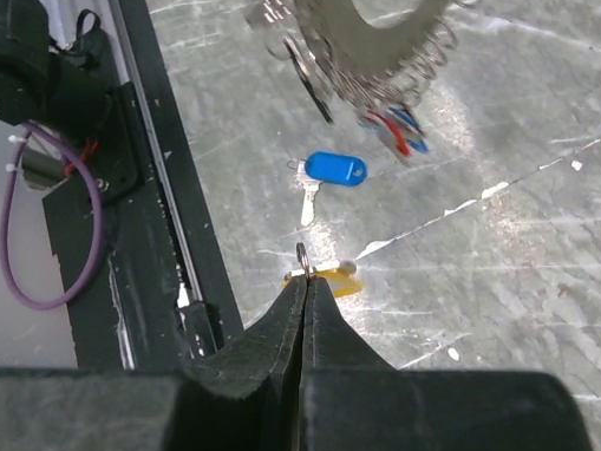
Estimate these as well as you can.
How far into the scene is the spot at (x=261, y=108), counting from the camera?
394 millimetres

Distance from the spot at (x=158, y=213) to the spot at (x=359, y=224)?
181 millimetres

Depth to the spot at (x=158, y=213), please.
408 millimetres

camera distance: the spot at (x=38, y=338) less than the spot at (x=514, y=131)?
No

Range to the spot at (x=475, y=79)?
325 millimetres

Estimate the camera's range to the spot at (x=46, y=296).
434 millimetres

